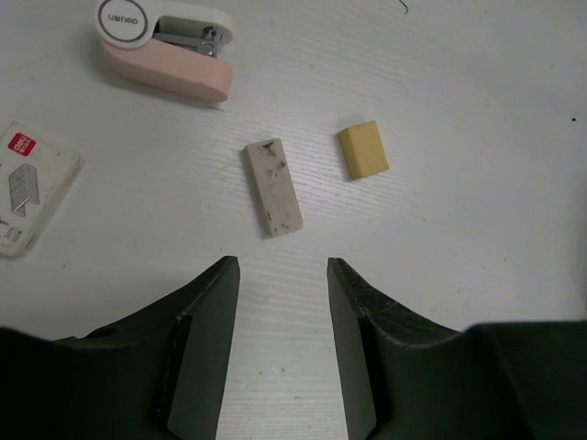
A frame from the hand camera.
(1) Range to the point at [538, 82]? Roughly is fine. Tell me briefly.
Solution: I'd estimate 29 centimetres.
(2) Where along the depth axis is the point at [377, 171], counting from the camera? Roughly is fine. Tell me briefly.
Solution: About 22 centimetres from the camera.
(3) What depth does the camera see the point at [230, 279] at? Roughly is fine. Tell me briefly.
Solution: The camera is 13 centimetres from the point at [230, 279].
(4) Find the depth of the point at [452, 209]. Roughly is fine. Tell me briefly.
Solution: Looks like 26 centimetres.
(5) Length of the straight line joining the point at [230, 279] and the point at [377, 171]? Roughly is fine. Tell me briefly.
Solution: About 13 centimetres.
